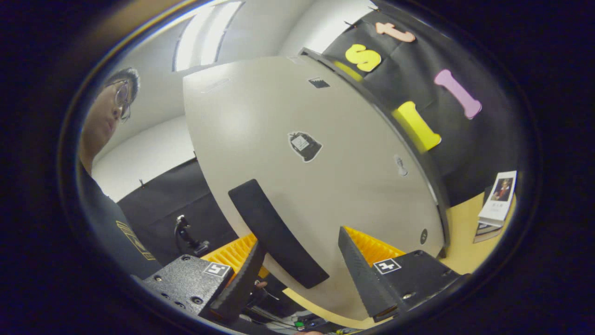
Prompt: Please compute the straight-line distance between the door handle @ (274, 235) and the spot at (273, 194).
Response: About 5.2 cm apart.

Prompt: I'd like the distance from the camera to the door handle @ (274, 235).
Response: Approximately 12.1 cm.

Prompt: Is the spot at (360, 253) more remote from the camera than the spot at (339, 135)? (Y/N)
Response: N.

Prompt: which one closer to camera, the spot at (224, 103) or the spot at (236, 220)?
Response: The spot at (236, 220), I think.

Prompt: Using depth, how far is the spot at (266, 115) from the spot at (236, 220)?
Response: I get 15.6 cm.

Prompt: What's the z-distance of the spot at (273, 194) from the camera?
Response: Maybe 15.8 cm.

